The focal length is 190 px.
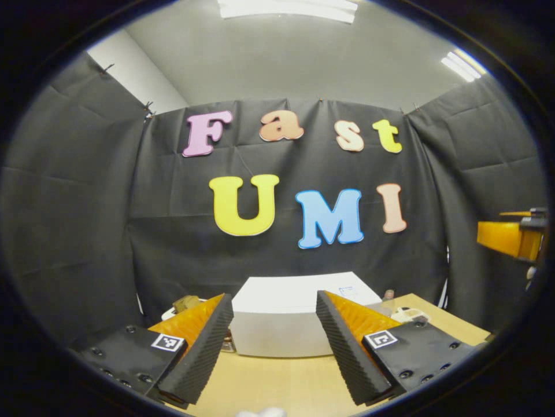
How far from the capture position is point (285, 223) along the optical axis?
0.921 m

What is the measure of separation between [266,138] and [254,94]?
1.984 meters

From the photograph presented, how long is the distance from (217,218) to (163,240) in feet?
1.070

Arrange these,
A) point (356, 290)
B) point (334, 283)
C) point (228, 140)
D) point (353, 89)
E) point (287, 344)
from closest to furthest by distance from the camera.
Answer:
point (287, 344), point (356, 290), point (334, 283), point (228, 140), point (353, 89)

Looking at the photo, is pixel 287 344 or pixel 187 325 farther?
pixel 287 344

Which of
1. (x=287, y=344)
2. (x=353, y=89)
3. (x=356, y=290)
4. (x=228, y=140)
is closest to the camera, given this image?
(x=287, y=344)

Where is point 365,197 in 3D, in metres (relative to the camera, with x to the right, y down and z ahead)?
(0.505, -0.075, 0.980)

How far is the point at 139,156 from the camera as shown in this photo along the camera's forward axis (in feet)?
2.815

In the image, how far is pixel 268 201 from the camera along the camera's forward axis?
926 millimetres

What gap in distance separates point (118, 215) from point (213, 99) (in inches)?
103.40

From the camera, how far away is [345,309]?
0.342ft

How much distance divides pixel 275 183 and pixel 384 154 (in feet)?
2.576

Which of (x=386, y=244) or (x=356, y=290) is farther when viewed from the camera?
(x=386, y=244)

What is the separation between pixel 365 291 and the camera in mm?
492

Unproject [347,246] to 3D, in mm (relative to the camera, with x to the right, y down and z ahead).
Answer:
(379, 230, 925)

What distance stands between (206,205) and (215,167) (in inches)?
9.74

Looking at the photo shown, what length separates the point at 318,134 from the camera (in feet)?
3.413

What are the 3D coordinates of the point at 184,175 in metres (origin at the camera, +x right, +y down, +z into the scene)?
(-0.512, -0.210, 0.911)

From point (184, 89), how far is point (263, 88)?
49.92 inches

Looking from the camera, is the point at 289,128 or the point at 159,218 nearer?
the point at 159,218

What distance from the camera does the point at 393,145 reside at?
1063 mm

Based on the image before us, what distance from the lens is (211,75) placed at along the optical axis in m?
1.904

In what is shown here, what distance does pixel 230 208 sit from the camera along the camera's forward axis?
89.9 centimetres
